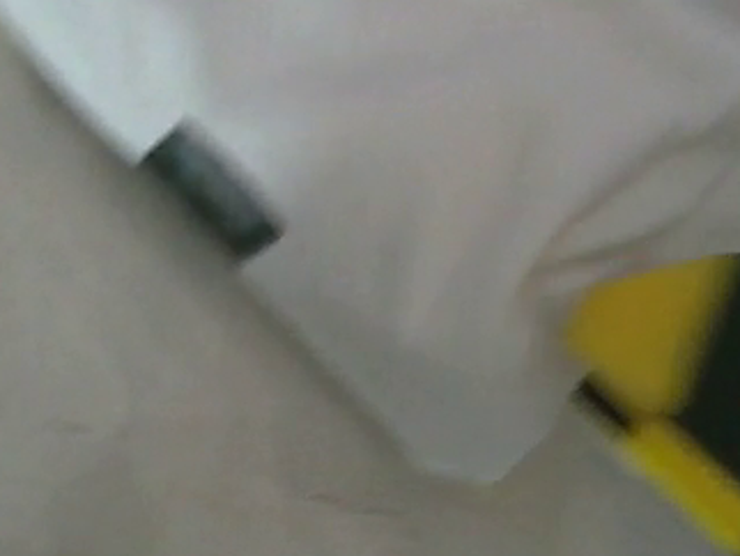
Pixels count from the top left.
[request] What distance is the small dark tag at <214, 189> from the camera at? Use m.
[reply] Roughly 0.231 meters from the viewpoint.
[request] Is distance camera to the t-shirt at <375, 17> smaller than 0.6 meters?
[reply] yes
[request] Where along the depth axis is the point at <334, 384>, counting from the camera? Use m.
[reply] It's about 0.256 meters away.
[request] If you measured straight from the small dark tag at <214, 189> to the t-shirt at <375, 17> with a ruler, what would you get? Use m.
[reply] Roughly 0.063 meters.
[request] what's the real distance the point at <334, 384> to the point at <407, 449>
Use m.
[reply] About 0.028 meters apart.
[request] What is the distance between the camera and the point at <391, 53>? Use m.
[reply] Its depth is about 0.237 meters.
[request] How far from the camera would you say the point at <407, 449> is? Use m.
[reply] That's 0.259 meters.
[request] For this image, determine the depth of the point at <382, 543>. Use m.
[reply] Around 0.255 meters.
